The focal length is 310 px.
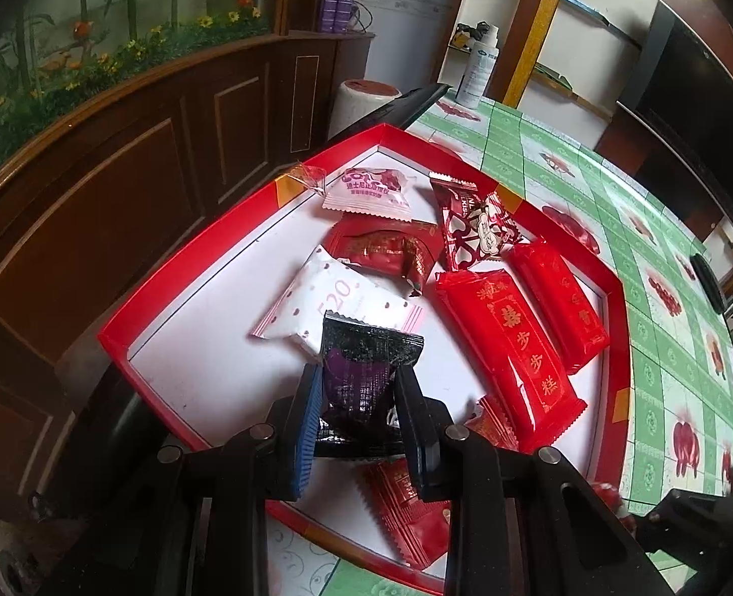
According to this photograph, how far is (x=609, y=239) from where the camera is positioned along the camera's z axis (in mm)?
309

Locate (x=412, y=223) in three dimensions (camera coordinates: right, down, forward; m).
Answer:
(0.027, -0.044, 0.178)

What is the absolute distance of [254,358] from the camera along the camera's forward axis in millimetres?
135

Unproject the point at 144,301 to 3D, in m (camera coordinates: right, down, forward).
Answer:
(-0.099, 0.001, 0.112)

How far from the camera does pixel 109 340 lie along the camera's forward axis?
9.7 cm

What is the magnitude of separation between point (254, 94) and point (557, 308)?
3.865 ft

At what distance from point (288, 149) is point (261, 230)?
52.12 inches

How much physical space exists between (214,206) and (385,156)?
0.98 m

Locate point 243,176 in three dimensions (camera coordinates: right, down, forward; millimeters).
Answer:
(-495, -493, 1120)

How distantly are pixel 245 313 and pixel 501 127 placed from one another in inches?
20.04

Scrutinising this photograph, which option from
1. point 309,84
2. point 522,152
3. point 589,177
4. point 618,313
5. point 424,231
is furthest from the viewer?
point 309,84

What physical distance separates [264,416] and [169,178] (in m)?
0.91

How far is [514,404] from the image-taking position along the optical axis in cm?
13.6

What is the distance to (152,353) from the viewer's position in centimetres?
12.2

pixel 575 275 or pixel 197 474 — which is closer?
pixel 197 474

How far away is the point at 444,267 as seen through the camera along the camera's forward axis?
19.0cm

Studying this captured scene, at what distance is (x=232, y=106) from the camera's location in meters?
0.84

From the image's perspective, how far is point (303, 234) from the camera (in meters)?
0.18

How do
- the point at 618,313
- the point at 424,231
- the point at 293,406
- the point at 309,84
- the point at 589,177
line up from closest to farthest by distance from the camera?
the point at 293,406 < the point at 424,231 < the point at 618,313 < the point at 589,177 < the point at 309,84

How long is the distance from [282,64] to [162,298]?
122.8cm

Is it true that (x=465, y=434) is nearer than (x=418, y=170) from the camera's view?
Yes

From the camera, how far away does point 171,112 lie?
0.61 m

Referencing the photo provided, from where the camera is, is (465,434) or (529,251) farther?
(529,251)
